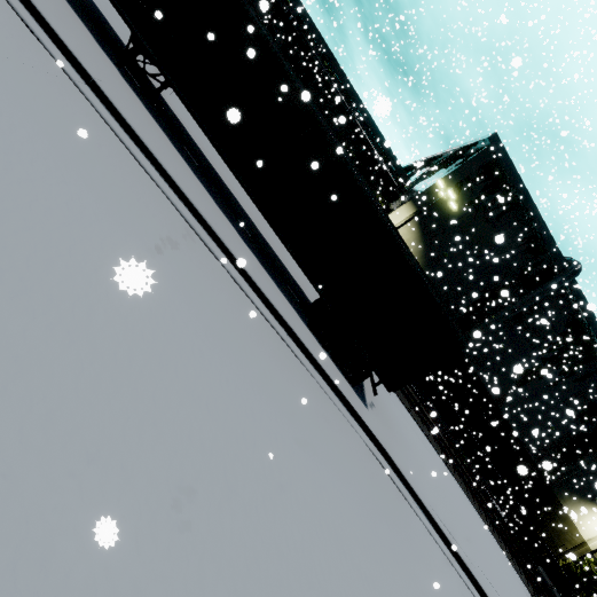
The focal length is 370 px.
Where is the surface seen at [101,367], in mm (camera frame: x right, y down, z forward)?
(-2003, 698, 3917)

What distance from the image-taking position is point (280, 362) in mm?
8177

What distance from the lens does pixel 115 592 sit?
9.22ft

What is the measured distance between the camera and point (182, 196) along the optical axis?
851 cm

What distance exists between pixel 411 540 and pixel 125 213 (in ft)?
31.0

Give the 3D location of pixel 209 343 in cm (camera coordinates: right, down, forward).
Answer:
(-142, 71, 605)

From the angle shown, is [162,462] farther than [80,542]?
Yes

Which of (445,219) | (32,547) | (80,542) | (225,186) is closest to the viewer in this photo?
(32,547)

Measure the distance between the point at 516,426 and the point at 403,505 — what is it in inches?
1207

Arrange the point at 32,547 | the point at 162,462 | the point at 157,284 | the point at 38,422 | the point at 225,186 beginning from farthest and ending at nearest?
1. the point at 225,186
2. the point at 157,284
3. the point at 162,462
4. the point at 38,422
5. the point at 32,547

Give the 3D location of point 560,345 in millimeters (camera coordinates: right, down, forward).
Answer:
(23398, 4156, 31224)

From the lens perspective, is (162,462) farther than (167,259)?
No

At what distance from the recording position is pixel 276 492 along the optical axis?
523 centimetres

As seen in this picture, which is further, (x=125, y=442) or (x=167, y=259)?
(x=167, y=259)

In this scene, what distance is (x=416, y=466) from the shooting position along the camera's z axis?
41.1 feet

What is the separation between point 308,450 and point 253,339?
241cm

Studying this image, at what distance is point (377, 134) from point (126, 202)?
34.7 metres

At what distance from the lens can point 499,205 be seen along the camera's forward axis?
2837cm

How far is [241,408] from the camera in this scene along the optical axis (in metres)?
5.71

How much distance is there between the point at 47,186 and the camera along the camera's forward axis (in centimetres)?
489

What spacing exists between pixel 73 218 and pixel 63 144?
1690mm

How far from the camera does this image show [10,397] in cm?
300

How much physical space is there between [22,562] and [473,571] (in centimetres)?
1271
